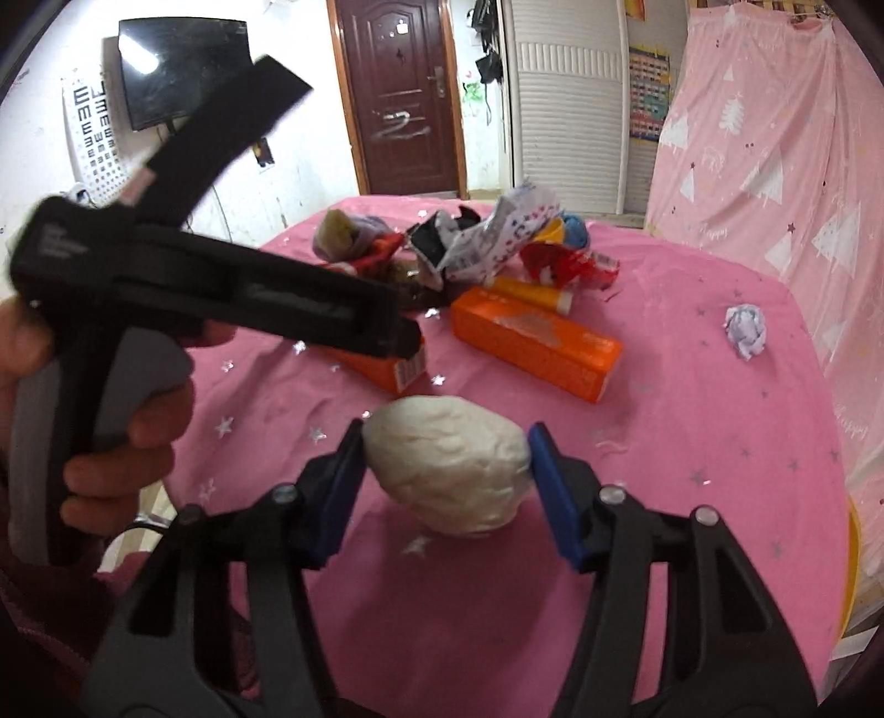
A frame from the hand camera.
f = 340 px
Question: need width of the orange box at x=557, y=350
Answer: around 0.033 m

Question: depth check: the white printed wrapper at x=483, y=248 vs the pink cloth at x=446, y=627, which is farther
Answer: the white printed wrapper

Question: how far away is the orange box at x=557, y=350 from the camera in this shot
Answer: around 0.155 m

Question: What depth would a depth sensor at the camera report for the yellow tube at x=547, y=297?
Answer: around 0.203 m

